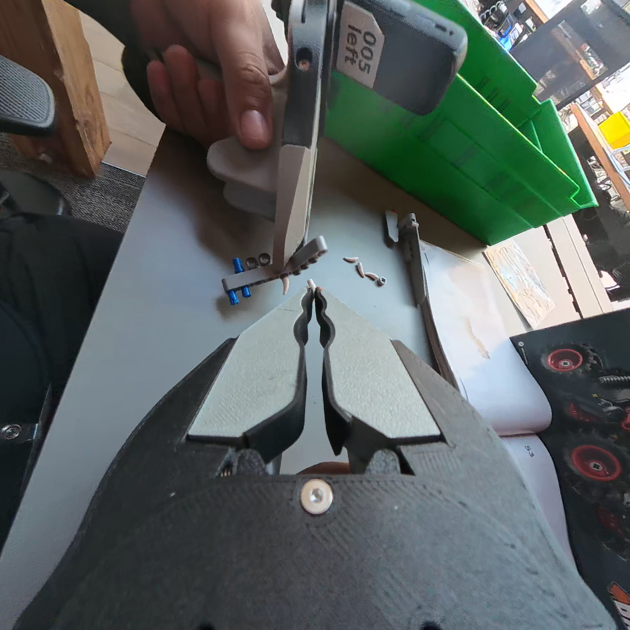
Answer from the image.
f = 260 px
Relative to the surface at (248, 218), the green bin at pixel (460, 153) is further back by 0.07 m.
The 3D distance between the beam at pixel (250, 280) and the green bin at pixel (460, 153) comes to 0.25 m.
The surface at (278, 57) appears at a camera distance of 0.17 m.
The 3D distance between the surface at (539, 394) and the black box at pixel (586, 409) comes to 0.03 m.
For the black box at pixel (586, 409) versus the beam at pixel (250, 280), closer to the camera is the beam.
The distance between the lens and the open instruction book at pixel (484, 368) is 0.24 m.
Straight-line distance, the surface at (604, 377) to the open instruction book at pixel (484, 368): 0.09 m.
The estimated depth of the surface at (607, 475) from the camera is 0.21 m.
